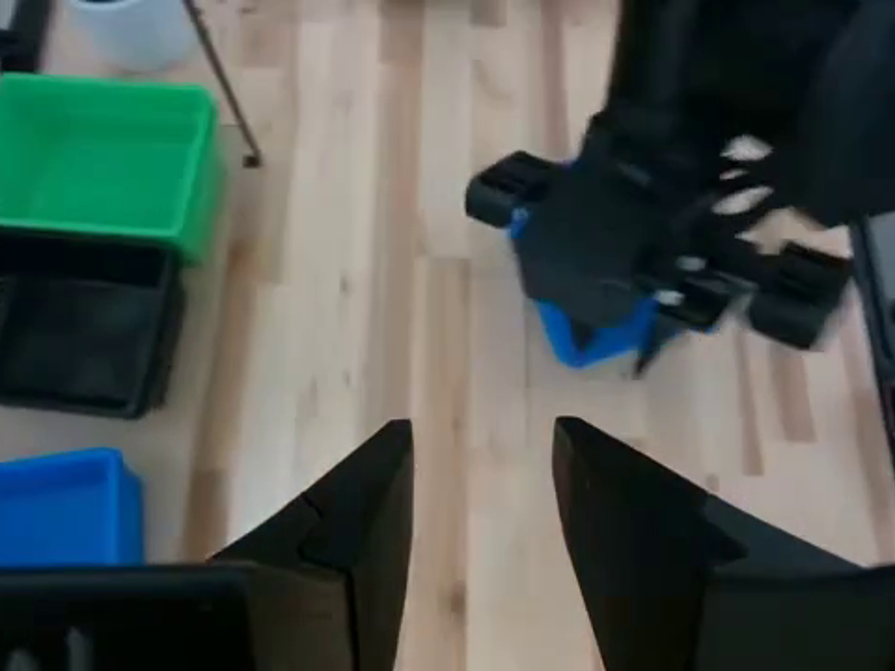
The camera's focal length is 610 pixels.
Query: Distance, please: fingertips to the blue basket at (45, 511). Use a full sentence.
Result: Right now, the blue basket at (45, 511) is 41.1 centimetres from the gripper tips.
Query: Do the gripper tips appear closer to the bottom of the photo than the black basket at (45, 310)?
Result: Yes.
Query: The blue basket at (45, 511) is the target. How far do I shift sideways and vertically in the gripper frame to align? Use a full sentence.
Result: The alignment correction needed for the blue basket at (45, 511) in the gripper frame is 26.9 centimetres left and 19.1 centimetres down.
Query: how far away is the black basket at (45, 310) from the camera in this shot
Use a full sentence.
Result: The black basket at (45, 310) is at a depth of 44.7 centimetres.
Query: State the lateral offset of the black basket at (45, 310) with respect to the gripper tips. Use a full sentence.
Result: Lining my fingers up with the black basket at (45, 310) takes a sideways move of 29.6 centimetres left.
